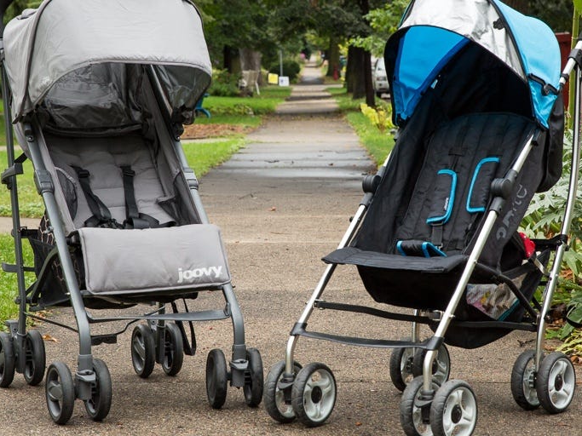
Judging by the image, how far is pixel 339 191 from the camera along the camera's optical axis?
42.4 ft

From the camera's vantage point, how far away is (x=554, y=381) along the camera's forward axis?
4.67 meters

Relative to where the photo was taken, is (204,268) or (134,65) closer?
(204,268)

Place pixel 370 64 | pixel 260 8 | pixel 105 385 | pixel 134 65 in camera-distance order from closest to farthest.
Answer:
pixel 105 385 < pixel 134 65 < pixel 370 64 < pixel 260 8

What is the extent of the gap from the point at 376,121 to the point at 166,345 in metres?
16.2

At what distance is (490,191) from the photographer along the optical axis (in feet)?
15.0

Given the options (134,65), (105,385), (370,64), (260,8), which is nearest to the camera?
(105,385)

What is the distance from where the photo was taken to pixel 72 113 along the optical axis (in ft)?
17.5

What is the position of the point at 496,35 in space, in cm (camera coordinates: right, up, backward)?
(91, 81, -449)

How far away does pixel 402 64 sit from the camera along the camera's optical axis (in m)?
5.14

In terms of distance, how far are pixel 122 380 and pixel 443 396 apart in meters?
1.97

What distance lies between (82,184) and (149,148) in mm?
482

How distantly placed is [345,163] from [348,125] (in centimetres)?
935

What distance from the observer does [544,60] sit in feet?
15.2

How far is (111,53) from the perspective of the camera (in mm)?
4612

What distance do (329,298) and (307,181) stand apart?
276 inches

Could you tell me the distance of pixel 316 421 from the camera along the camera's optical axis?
4.45 m

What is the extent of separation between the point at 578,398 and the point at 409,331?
1.43m

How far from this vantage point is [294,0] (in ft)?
105

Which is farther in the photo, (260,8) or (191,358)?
(260,8)

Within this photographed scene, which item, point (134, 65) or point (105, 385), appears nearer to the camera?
point (105, 385)

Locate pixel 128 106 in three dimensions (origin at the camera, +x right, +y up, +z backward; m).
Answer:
(-0.89, 0.61, -5.50)

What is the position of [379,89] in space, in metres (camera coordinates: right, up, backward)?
(3.41, 4.94, -38.93)
